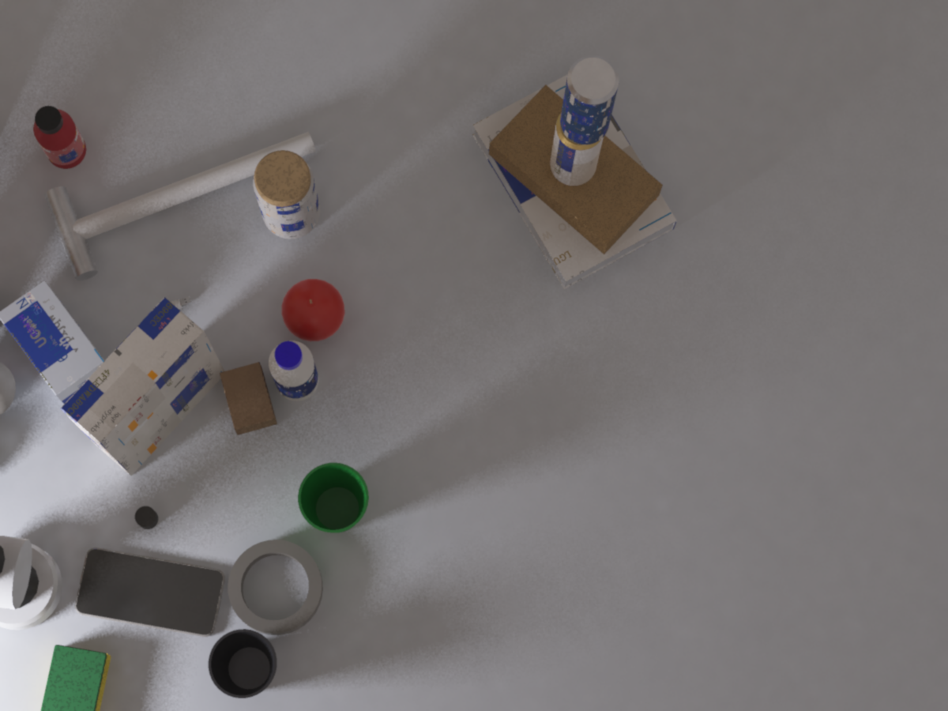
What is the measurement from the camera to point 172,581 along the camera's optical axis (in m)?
2.22

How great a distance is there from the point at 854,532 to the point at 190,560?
29.77 inches

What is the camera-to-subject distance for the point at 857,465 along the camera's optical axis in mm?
2267

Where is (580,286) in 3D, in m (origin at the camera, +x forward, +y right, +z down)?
(2.311, 0.125, -0.081)

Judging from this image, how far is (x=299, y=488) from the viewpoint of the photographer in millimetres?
2167

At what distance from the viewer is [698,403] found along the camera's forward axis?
2.28m

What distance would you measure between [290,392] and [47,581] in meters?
0.34

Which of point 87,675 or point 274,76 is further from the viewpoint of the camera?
point 274,76

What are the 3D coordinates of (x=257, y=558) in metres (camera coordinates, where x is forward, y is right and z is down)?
(2.216, -0.243, 0.228)

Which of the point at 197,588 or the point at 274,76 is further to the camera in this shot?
the point at 274,76

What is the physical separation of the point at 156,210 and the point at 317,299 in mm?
234

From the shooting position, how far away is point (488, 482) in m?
2.26

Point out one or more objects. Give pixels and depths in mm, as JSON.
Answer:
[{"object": "hammer", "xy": [150, 202], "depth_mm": 2301}, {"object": "box", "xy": [145, 386], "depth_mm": 2065}]

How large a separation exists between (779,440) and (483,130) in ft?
1.64

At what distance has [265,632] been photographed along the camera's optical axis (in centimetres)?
219.2

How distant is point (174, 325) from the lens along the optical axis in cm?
208.0

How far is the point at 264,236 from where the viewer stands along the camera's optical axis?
2.32 m
